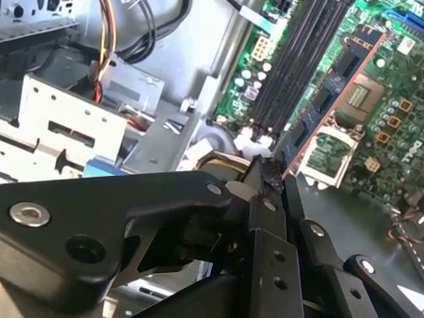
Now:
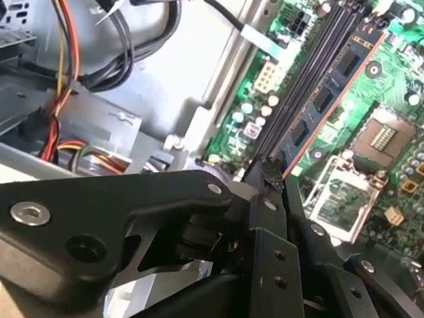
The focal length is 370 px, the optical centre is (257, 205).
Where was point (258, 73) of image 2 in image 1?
[254, 45]
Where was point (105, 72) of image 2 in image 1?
[133, 48]
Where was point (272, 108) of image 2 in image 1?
[266, 73]
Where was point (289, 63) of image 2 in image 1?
[278, 36]
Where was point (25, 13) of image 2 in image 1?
[71, 4]
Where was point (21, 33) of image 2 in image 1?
[68, 19]
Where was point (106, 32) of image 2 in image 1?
[135, 16]
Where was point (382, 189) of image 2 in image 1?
[360, 141]
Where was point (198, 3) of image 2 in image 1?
out of view
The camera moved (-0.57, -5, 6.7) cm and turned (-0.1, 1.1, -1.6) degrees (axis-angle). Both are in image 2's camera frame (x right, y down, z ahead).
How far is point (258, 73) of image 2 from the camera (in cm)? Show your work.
In image 1: (254, 45)
Lens distortion: small
Corrected for the turn = (254, 45) rotated by (0.1, -1.1, 1.6) degrees = (251, 44)
Disparity in y = 44 - 73 = -29 px
Pixels from centre = 44 - 205 = -161 px
Depth = (focal length * move down - pixels from centre * move ahead) / disparity = (370 * (-5) - (-161) * 6.7) / (-29) = (-1850 - (-1078.7)) / (-29) = -771.3 / (-29) = 26.6 cm
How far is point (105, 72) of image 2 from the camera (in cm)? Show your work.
In image 1: (133, 48)
Lens distortion: small
Corrected for the turn = (133, 48) rotated by (0.1, -1.1, 1.6) degrees = (129, 43)
Disparity in y = 43 - 72 = -29 px
Pixels from centre = 43 - 205 = -162 px
Depth = (focal length * move down - pixels from centre * move ahead) / disparity = (370 * (-5) - (-162) * 6.7) / (-29) = (-1850 - (-1085.4)) / (-29) = -764.6 / (-29) = 26.4 cm
